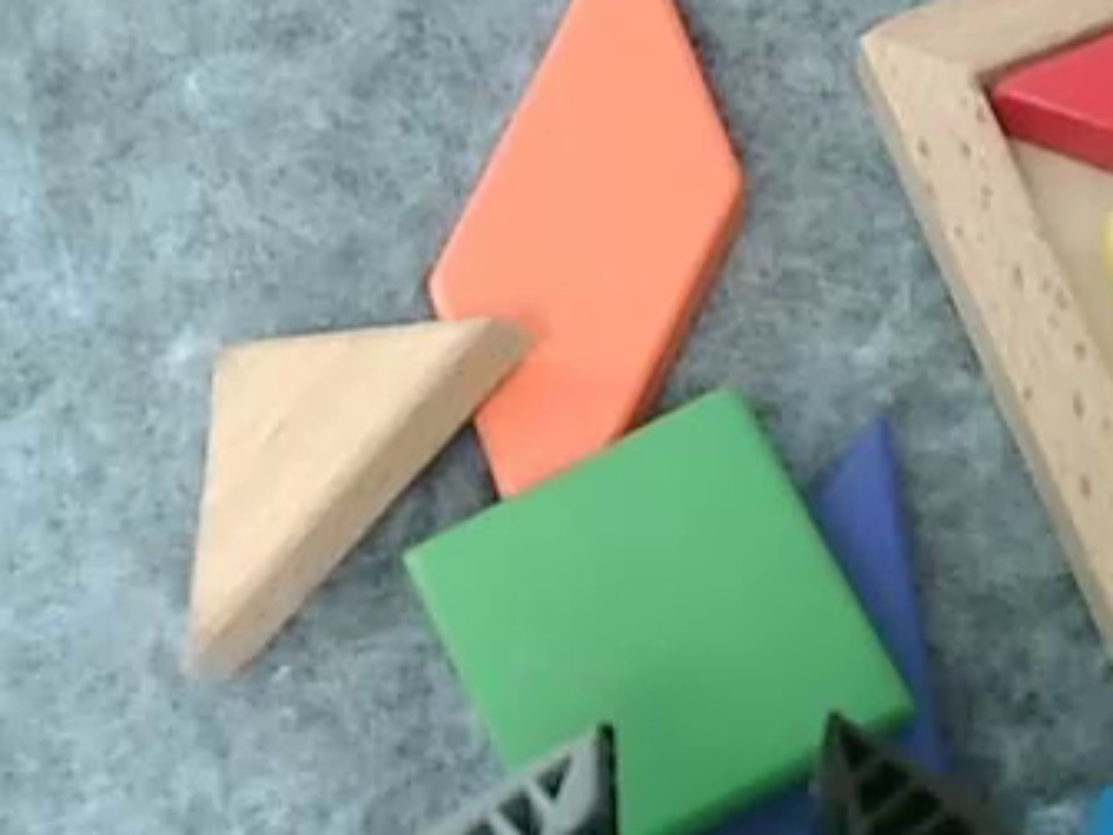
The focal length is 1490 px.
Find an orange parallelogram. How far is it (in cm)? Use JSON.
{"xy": [601, 203], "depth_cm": 15.6}
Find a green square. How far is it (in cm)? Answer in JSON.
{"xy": [664, 608], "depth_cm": 13.6}
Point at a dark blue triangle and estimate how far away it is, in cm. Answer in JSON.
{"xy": [866, 538], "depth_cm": 14.6}
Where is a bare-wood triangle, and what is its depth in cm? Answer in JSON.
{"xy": [322, 475], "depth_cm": 15.1}
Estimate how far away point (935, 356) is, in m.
0.159
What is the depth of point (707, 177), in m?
0.156
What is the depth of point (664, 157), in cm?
15.7
